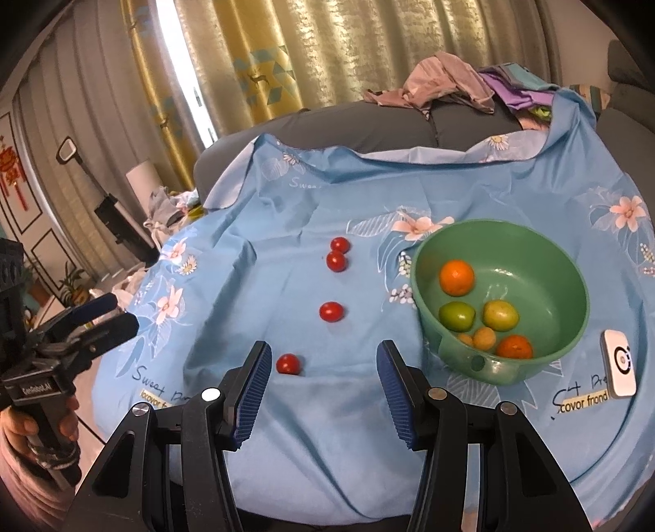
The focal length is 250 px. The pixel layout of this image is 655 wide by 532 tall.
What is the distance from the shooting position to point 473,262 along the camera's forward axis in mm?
292

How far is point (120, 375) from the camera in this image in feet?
1.027

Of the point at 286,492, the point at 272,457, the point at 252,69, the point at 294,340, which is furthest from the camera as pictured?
the point at 252,69

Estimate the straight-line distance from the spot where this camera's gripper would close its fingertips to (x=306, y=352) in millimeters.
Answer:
170

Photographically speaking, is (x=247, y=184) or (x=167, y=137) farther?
(x=167, y=137)

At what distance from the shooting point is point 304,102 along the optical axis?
0.913m

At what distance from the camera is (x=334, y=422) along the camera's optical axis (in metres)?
0.215

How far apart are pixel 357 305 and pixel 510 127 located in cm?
66.4

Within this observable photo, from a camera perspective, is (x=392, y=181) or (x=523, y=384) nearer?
(x=523, y=384)

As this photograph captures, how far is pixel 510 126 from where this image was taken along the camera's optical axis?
45.6 cm

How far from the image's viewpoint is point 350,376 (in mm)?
227

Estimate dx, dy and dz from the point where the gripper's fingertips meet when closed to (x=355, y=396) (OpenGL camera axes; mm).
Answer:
(27, -73, -90)

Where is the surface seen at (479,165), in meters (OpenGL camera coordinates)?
(0.391, 0.293, -0.509)

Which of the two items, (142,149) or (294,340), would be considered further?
(142,149)

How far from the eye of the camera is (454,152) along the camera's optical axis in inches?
19.93

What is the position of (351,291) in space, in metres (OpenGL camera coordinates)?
(0.035, -0.015, -0.347)

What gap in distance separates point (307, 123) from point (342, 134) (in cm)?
11.1

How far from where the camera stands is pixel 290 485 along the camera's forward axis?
0.175 meters

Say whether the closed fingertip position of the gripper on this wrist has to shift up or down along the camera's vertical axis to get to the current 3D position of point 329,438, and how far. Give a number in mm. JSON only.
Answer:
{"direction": "down", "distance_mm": 113}

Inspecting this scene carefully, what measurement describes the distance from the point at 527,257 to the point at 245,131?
32.70 inches

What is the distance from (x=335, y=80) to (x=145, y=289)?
3.361 feet

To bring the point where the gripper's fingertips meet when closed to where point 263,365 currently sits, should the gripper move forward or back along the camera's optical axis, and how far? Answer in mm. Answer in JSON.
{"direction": "back", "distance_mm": 25}

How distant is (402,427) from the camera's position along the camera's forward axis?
7.5 cm

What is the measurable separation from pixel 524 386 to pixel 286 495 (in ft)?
0.841

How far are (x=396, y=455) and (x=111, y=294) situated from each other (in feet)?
1.029

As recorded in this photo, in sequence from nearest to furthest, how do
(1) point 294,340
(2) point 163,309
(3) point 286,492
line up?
(3) point 286,492
(1) point 294,340
(2) point 163,309

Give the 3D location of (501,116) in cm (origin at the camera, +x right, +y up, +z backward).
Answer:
(48.3, 45.3, -45.8)
